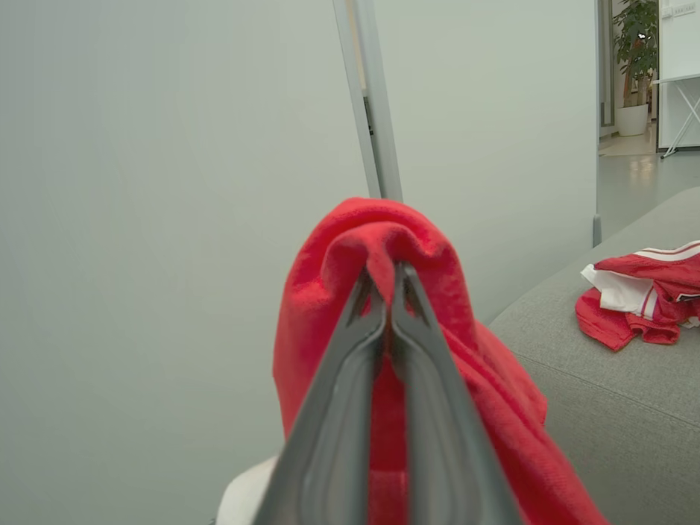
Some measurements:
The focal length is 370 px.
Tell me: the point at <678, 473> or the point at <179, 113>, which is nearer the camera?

point at <678, 473>

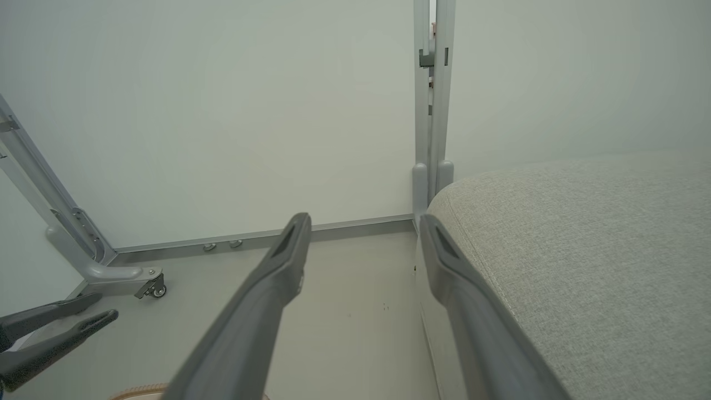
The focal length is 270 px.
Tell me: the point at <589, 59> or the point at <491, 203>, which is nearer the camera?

point at <491, 203>

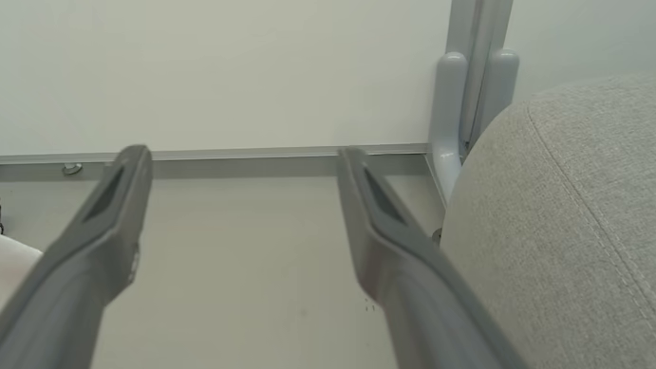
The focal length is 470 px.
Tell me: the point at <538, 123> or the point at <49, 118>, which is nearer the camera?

point at <538, 123>

